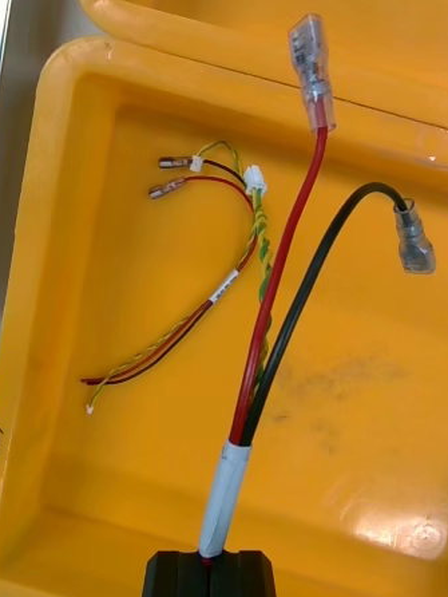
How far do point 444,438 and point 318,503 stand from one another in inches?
3.53

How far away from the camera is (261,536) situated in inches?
13.75

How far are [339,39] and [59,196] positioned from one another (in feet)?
0.543

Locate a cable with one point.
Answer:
[224, 485]

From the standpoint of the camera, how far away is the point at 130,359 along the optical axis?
1.063 ft

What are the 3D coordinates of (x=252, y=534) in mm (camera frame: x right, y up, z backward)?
(19, -158, -349)

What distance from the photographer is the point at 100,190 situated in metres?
0.301

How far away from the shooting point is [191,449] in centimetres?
33.7

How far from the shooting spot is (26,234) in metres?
0.245

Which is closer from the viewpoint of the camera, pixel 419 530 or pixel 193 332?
pixel 193 332

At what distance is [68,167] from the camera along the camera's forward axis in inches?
9.75

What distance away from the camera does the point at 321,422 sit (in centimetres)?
32.8

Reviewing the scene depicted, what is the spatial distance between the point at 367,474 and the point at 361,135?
8.39 inches

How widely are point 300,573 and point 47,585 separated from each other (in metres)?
0.166

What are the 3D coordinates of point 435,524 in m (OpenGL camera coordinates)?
(0.137, -0.147, -0.341)

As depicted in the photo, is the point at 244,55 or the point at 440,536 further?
the point at 440,536

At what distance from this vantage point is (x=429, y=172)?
0.244 meters

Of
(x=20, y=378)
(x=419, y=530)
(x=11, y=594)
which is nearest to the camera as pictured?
(x=20, y=378)
